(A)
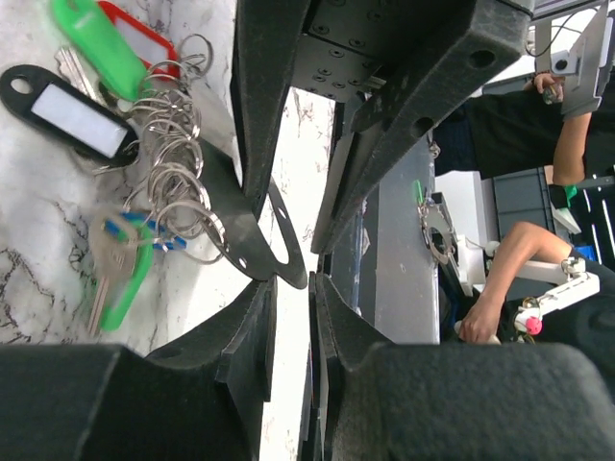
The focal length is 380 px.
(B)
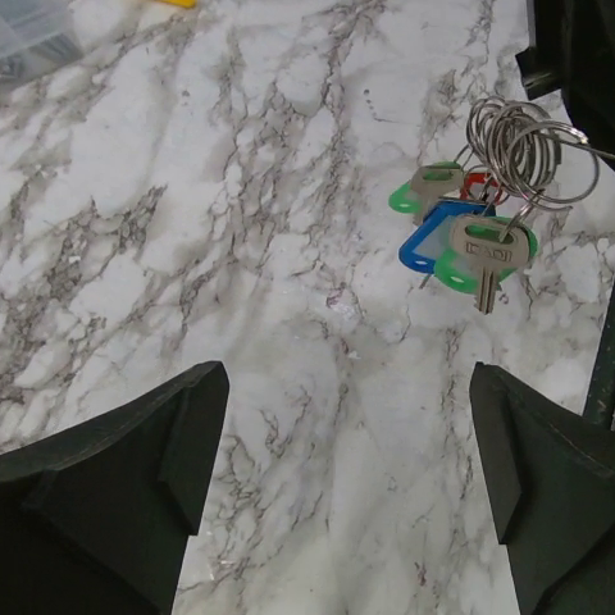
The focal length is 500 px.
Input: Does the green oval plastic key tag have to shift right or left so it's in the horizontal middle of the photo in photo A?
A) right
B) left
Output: A)
